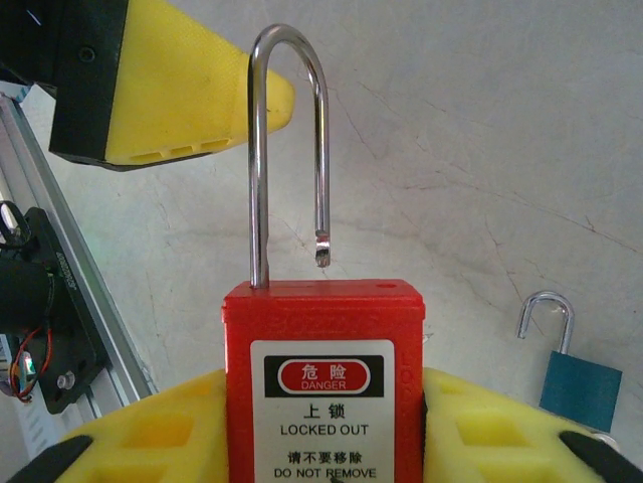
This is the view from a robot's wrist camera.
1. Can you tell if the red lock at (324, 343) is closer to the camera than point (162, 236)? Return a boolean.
True
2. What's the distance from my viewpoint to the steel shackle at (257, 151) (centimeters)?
8.8 centimeters, roughly.
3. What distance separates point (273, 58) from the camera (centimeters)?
Roughly 28.6 centimeters from the viewpoint.
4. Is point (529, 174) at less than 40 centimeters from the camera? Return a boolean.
True
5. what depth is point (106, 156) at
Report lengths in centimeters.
Point (106, 156) sits about 12.4 centimeters away.
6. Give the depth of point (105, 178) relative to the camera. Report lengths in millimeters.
Around 356 millimeters.
